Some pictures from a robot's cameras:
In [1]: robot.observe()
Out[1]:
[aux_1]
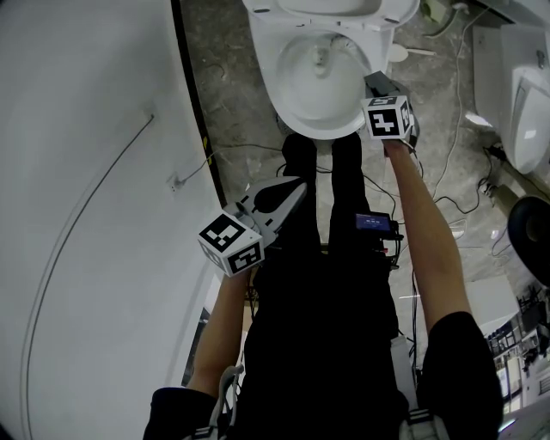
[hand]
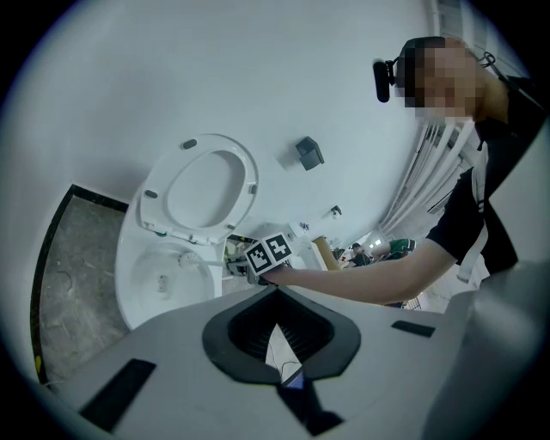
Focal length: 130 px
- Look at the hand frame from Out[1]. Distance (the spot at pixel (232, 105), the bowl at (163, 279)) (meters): 0.904
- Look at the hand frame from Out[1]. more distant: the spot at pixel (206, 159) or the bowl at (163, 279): bowl at (163, 279)
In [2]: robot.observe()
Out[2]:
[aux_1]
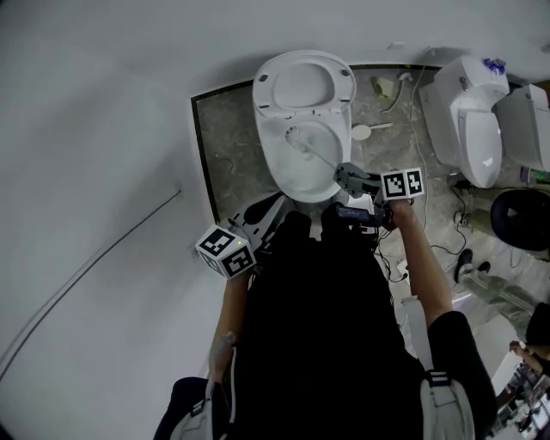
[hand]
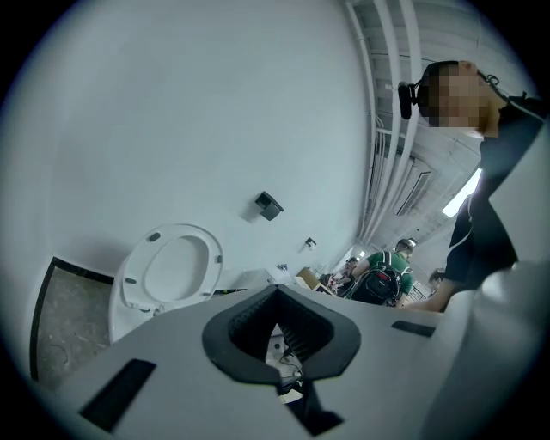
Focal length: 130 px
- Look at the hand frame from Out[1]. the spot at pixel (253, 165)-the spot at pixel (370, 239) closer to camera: spot at pixel (253, 165)
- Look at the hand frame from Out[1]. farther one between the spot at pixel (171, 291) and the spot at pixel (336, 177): spot at pixel (336, 177)
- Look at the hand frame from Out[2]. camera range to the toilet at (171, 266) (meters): 0.401
